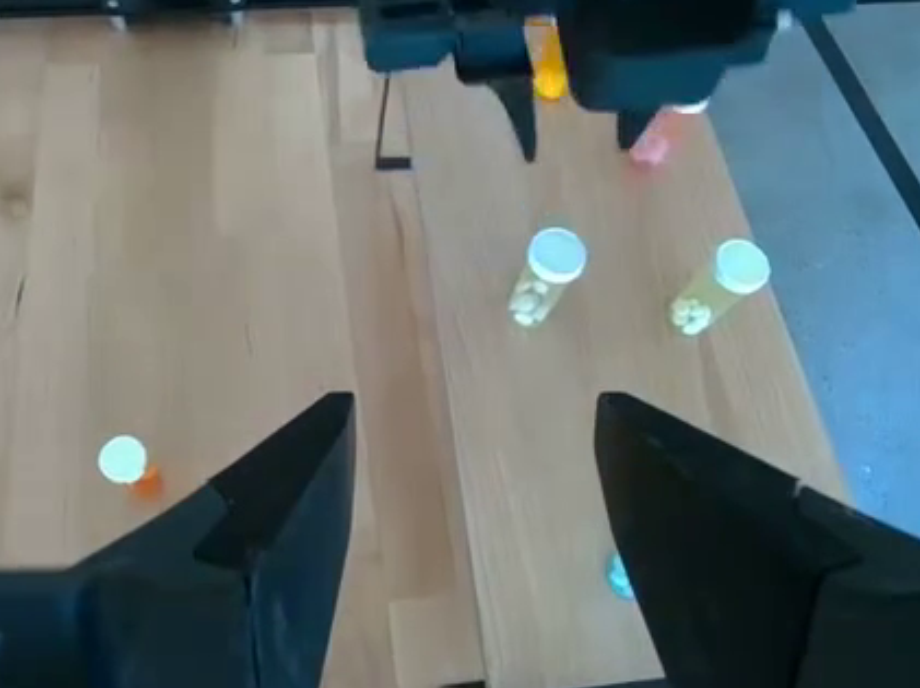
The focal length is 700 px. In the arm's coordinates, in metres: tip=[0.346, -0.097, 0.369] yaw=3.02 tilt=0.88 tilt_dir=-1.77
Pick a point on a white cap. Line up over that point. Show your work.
White cap: pixel (556, 247)
Spot straight below the gripper: (360, 635)
Offset right in the image: about 0.077 m
Offset up in the image: about 0.149 m
Image right, in the arm's axes = (cos(yaw), sin(yaw)) = (cos(3.02), sin(3.02)) = (-0.993, 0.121)
Image up, in the arm's axes = (-sin(yaw), cos(yaw)) = (-0.121, -0.993)
Move = offset right * image right + offset up * image up = 0.077 * (-0.993, 0.121) + 0.149 * (-0.121, -0.993) = (-0.094, -0.139) m
Goal = tip + move = (0.346, -0.097) + (-0.094, -0.139) = (0.252, -0.236) m
Length of the move = sqrt((-0.094)^2 + (-0.139)^2) = 0.168 m
Lined up before moving (within 0.02 m)? 0.168 >= 0.02, so no
